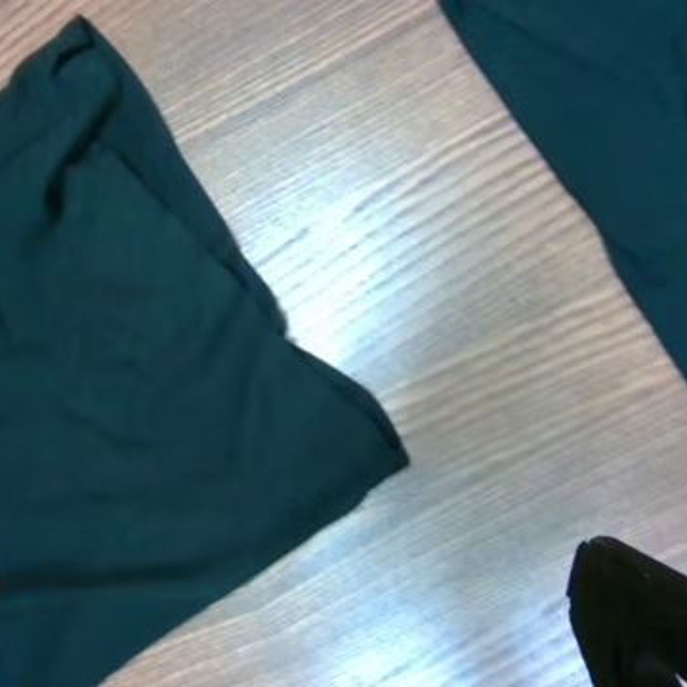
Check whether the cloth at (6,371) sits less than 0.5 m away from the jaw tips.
Yes.

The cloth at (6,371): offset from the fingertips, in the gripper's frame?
0.196 m to the left; 0.131 m down; 0.318 m forward.

